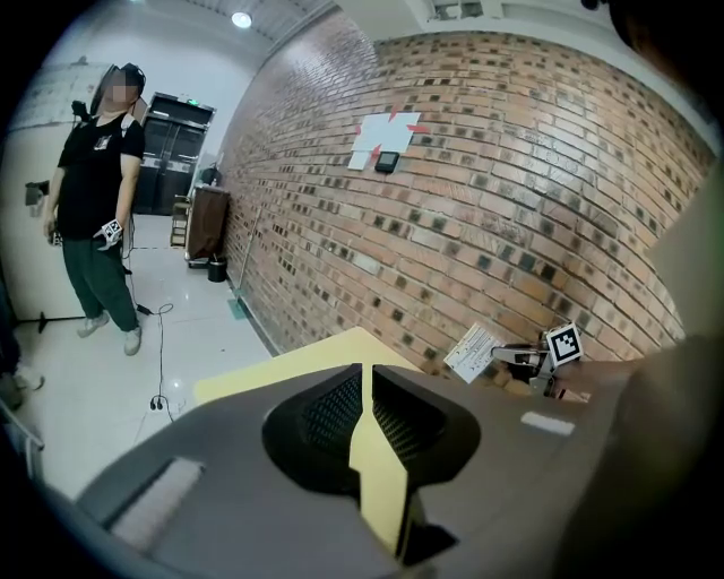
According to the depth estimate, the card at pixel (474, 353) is 0.356 m from the camera.
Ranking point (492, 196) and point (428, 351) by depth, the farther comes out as point (428, 351).
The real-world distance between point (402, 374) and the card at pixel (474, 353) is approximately 0.381 m.
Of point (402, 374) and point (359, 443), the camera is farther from point (359, 443).
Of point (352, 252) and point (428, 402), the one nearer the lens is point (428, 402).
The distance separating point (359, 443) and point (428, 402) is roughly 0.351 m.
